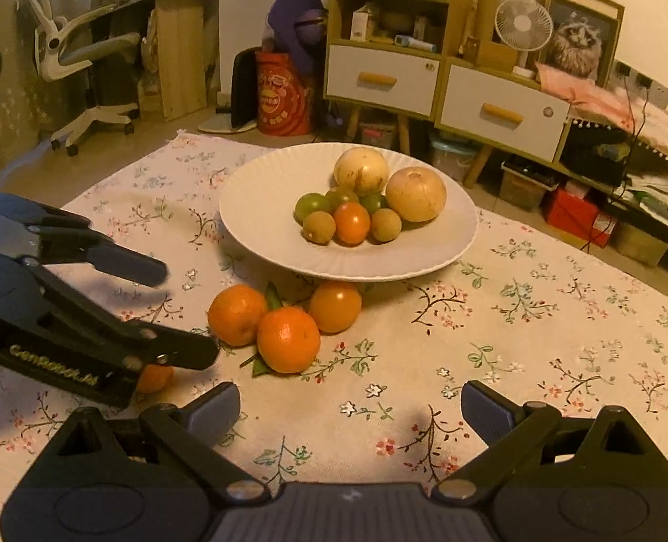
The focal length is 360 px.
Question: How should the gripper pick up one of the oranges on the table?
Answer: Close the fingers gently around its sides so the fruit isn't squashed or bruised.

Question: Tell me the distance from the viewpoint to the plate at (x=256, y=235). I need it in centimetres. Tell me briefly.
Answer: 25.4 cm or so.

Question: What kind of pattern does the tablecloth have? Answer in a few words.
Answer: Small flowers and leafy sprigs

Question: what is distance between the surface at (x=634, y=393) and the plate at (x=256, y=235)
I need it in centimetres. Tell me briefly.
Answer: Just about 31.1 cm.

Question: Is the surface at (x=136, y=439) or is the surface at (x=391, y=302) the farther one from the camera? Tell me briefly.
Answer: The surface at (x=391, y=302) is deeper.

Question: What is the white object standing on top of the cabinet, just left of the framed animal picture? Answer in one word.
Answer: Fan

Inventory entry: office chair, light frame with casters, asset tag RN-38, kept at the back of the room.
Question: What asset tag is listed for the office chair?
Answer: The office chair's asset tag is RN-38.

